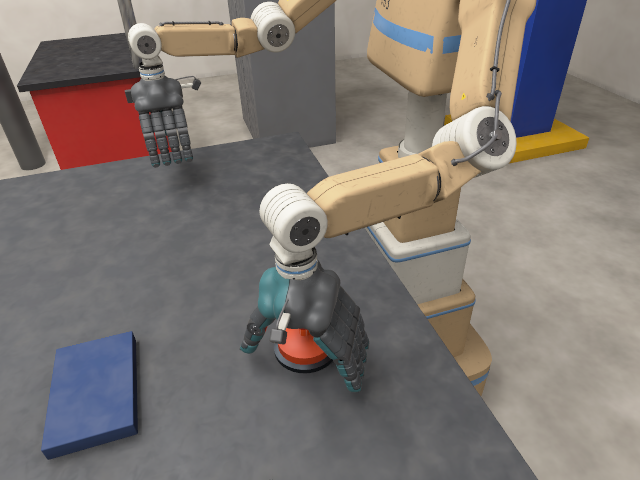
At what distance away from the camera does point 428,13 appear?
976 mm

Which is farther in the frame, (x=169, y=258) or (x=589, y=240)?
(x=589, y=240)

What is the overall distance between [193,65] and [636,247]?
13.020 ft

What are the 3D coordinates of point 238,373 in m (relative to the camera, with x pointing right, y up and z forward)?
(-0.141, -0.231, 0.829)

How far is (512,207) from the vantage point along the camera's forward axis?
9.011 feet

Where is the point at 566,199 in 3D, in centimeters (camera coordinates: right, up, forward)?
(143.7, 23.6, 279.7)

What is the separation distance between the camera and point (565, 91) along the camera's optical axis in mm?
4149

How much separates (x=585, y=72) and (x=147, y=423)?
4797 millimetres

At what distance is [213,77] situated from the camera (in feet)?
15.463

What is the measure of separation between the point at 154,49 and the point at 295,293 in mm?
814

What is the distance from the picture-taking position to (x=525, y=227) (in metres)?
2.589

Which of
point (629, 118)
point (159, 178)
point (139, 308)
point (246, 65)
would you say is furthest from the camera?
point (629, 118)

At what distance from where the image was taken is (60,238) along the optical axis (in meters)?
1.162

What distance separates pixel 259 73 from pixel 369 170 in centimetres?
256.3

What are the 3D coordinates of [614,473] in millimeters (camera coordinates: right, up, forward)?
(937, -743, 1527)

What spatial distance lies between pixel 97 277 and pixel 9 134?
2.694 meters

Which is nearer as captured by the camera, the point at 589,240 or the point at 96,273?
the point at 96,273

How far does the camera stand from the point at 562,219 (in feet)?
8.657

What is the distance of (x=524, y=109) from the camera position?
316.1cm

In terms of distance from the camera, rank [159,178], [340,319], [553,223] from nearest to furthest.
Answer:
1. [340,319]
2. [159,178]
3. [553,223]

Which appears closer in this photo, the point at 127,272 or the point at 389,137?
the point at 127,272

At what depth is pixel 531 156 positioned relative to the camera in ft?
10.436

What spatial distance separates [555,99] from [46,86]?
297.8 centimetres
